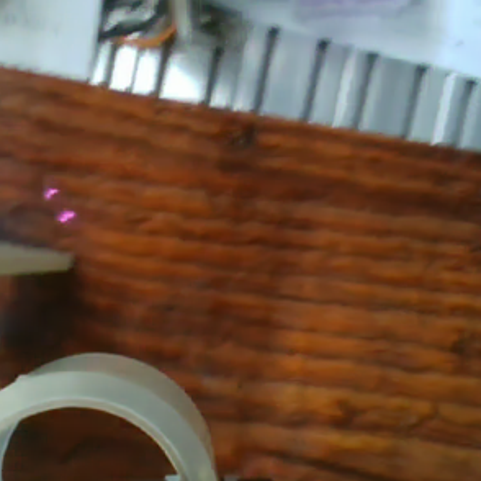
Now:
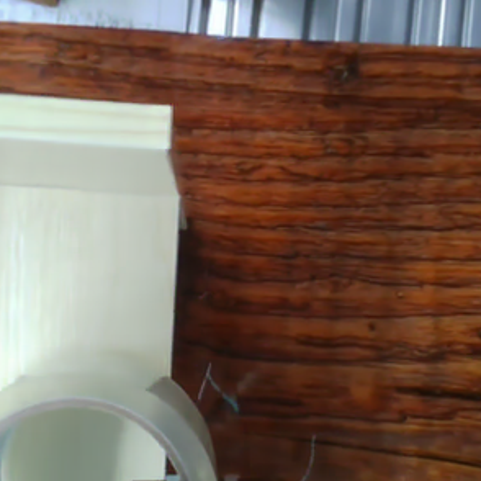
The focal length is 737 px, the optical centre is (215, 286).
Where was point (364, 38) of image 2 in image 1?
[264, 107]
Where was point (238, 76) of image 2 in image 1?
[136, 128]
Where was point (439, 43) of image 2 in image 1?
[336, 121]
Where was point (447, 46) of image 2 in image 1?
[343, 127]
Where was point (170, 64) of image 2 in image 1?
[70, 110]
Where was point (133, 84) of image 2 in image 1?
[31, 124]
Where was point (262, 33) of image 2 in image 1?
[165, 90]
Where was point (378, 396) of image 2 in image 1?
[238, 454]
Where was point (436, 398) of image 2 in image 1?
[293, 463]
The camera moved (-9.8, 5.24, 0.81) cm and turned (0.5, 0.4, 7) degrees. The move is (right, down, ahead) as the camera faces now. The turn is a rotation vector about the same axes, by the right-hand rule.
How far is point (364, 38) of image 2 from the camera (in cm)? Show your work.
Same point in image 1: (264, 107)
Lens distortion: small
Corrected for the turn = (264, 107) rotated by (-0.5, -0.4, -7) degrees = (237, 110)
Parallax in x = 237 − 364 = -127 px
Pixels from centre = 237 − 215 = 22 px
Depth = (focal length × move right − pixels from centre × move ahead) ÷ parallax = (737 × (-9.8) − 22 × 0.81) ÷ (-127) = (-7222.6 − 17.82) ÷ (-127) = -7240.42 ÷ (-127) = 57.0 cm
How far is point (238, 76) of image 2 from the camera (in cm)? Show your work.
Same point in image 1: (136, 128)
Lens distortion: small
Corrected for the turn = (136, 128) rotated by (-0.5, -0.4, -7) degrees = (113, 146)
Parallax in x = 113 − 238 = -125 px
Pixels from centre = 113 − 215 = -102 px
Depth = (focal length × move right − pixels from centre × move ahead) ÷ parallax = (737 × (-9.8) − (-102) × 0.81) ÷ (-125) = (-7222.6 − (-82.62)) ÷ (-125) = -7139.98 ÷ (-125) = 57.1 cm
